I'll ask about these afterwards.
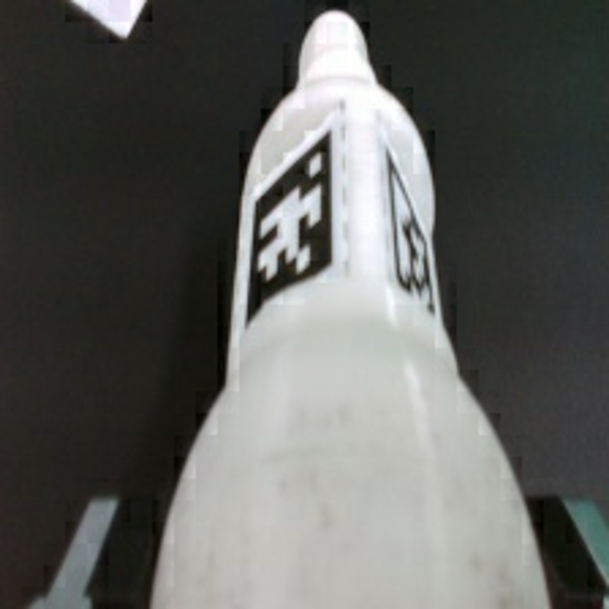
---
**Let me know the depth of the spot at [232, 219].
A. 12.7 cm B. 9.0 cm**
A

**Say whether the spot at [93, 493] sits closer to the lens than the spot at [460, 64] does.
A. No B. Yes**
B

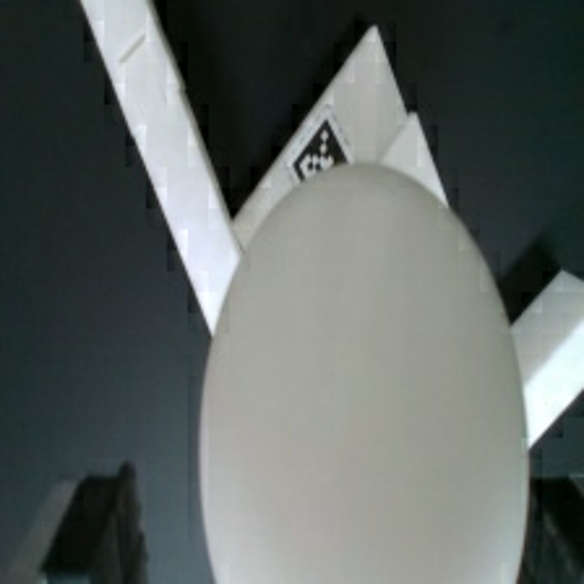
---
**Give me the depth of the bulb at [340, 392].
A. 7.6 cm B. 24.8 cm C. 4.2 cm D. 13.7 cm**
A

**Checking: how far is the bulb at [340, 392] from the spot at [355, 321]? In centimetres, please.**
0.8 cm

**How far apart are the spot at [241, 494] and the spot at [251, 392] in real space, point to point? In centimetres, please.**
1.0 cm

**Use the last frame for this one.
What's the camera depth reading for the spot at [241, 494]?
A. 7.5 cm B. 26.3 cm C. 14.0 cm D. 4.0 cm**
A

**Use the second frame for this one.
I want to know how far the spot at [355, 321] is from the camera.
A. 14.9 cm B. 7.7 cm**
B

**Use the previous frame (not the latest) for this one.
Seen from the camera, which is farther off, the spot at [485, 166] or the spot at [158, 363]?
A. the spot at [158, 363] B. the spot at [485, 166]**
B

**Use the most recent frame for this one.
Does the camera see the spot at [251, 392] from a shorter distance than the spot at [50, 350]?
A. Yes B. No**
A

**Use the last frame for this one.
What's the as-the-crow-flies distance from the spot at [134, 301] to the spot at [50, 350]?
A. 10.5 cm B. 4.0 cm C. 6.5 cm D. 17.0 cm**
B

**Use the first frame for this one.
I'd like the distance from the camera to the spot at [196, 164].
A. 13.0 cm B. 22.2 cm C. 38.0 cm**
A

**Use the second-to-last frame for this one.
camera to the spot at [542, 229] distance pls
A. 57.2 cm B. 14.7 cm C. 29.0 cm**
B

